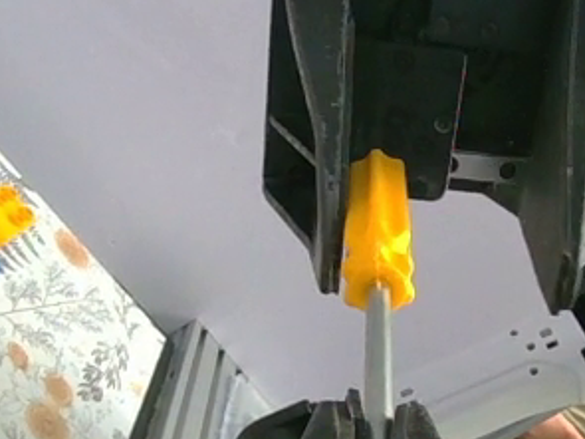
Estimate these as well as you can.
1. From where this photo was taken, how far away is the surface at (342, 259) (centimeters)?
Estimated at 21.1cm.
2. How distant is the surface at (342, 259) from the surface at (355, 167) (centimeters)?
roughly 3.4cm
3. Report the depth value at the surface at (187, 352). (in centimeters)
The depth is 84.8cm.
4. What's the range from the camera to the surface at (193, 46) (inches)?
The camera is 32.2in from the surface at (193, 46).
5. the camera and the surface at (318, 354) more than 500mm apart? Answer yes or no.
Yes.
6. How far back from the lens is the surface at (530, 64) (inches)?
Roughly 10.6in from the viewpoint.
